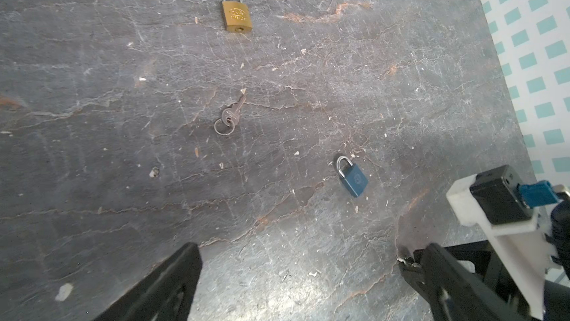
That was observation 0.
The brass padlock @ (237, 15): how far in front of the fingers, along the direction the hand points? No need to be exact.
18cm.

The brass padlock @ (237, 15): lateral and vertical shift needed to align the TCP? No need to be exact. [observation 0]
Left: 7cm, then up: 8cm.

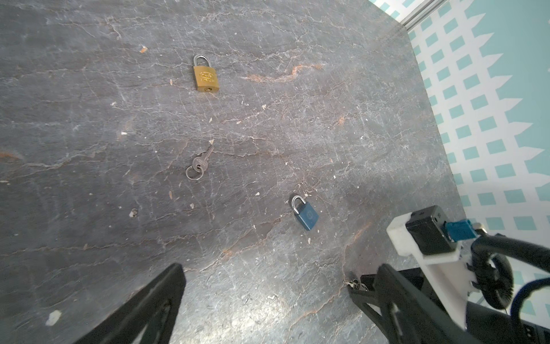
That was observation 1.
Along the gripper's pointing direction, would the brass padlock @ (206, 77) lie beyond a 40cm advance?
No.

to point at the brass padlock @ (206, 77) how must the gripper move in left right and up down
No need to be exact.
Left: 8cm, then up: 7cm.

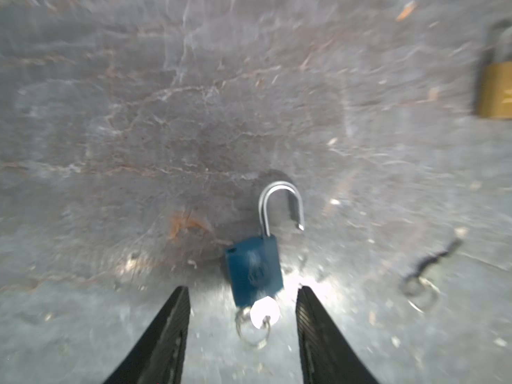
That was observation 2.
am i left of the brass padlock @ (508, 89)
Yes.

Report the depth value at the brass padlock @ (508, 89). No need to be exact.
11cm.

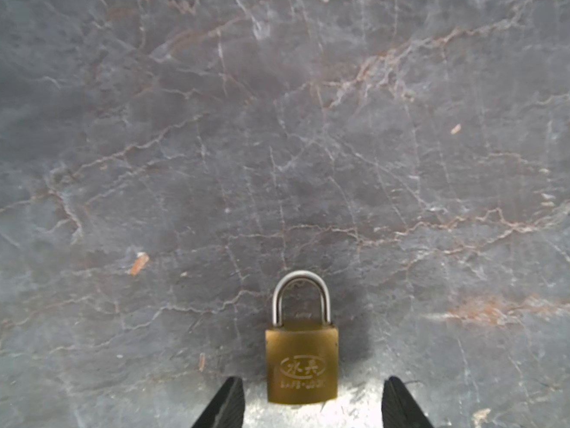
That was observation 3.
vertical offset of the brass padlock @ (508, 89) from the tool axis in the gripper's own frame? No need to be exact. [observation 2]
Up: 7cm.

